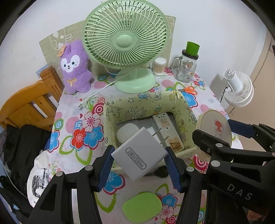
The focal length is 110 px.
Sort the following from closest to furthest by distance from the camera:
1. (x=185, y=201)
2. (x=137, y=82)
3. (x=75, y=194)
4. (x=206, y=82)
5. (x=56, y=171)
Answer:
(x=185, y=201)
(x=75, y=194)
(x=56, y=171)
(x=137, y=82)
(x=206, y=82)

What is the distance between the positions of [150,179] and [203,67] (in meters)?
0.688

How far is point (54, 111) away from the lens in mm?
497

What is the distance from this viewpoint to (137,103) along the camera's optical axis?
0.250 metres

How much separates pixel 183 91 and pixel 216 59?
0.444 metres

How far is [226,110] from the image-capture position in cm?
101.6

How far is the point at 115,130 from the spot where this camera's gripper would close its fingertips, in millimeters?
143

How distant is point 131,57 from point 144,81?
169 mm

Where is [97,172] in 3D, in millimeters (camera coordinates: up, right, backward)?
(-40, -31, -70)

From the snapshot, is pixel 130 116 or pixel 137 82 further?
pixel 137 82

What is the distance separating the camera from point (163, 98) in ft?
0.835

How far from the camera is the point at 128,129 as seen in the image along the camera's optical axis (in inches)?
9.51

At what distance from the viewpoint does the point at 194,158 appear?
25.3 centimetres

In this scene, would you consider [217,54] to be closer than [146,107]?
No

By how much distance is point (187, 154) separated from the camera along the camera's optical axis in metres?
0.171

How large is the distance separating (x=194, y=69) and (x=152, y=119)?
0.292 metres

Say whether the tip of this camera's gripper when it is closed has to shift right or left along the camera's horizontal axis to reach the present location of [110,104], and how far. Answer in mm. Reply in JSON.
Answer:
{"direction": "left", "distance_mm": 65}

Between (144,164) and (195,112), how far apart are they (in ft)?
1.049

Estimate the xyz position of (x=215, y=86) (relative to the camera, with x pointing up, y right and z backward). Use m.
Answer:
(0.295, 0.662, -0.694)

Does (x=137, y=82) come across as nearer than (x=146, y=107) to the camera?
No

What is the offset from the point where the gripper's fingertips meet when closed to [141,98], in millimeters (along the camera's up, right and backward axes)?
(86, 7, -110)

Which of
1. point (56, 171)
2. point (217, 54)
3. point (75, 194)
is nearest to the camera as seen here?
point (75, 194)

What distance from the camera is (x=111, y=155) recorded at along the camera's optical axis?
0.098 m

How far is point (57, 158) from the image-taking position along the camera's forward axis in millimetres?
245

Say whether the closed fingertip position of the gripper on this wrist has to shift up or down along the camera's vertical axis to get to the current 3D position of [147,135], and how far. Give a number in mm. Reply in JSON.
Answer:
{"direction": "up", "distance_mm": 20}

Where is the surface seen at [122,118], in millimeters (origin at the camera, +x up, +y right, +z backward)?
(3, -43, -283)

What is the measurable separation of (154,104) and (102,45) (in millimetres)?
196
